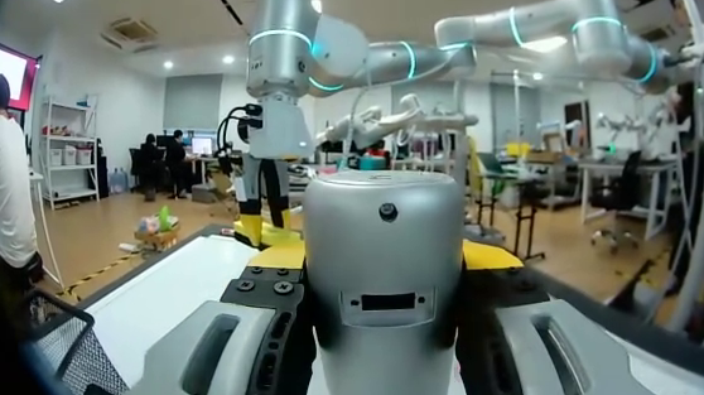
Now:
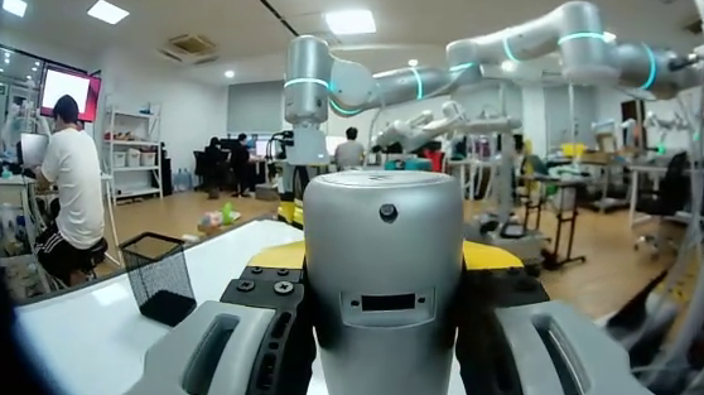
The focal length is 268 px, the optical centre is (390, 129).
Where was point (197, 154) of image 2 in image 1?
[133, 152]
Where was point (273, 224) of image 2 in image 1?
[225, 239]
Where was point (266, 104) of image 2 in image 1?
[203, 99]
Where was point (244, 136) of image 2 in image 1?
[179, 133]
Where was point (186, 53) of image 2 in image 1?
[126, 40]
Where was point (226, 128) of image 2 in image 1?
[162, 124]
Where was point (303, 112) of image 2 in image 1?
[277, 78]
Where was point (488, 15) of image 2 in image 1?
[441, 13]
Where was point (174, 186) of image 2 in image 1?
[110, 187]
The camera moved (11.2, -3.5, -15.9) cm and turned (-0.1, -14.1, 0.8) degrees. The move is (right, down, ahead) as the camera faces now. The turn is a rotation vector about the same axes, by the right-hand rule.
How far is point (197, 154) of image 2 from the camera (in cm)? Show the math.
In image 1: (133, 152)
Lens distortion: too large to triangulate
Estimated depth ≈ 453.0 cm
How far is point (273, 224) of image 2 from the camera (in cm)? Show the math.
In image 1: (225, 239)
Lens distortion: too large to triangulate
Estimated depth ≈ 69.1 cm
